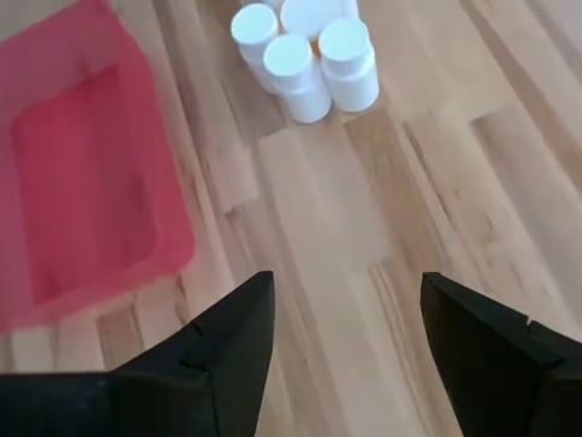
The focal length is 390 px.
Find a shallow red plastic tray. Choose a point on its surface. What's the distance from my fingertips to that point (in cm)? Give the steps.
Where the fingertips would meet: pixel (353, 285), depth ≈ 10.9 cm
Shallow red plastic tray: pixel (64, 223), depth ≈ 37.2 cm
Forward = object depth − fingertip depth = 37.2 − 10.9 = 26.3 cm
Right of the fingertips ≈ -25.0 cm
Down from the fingertips ≈ -1.3 cm
Straight-line distance = √(forward² + right² + down²) = √(26.3² + (-25.0)² + (-1.3)²) = 36.3 cm
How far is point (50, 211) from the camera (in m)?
0.379
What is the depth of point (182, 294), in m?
0.329
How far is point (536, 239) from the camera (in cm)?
27.8
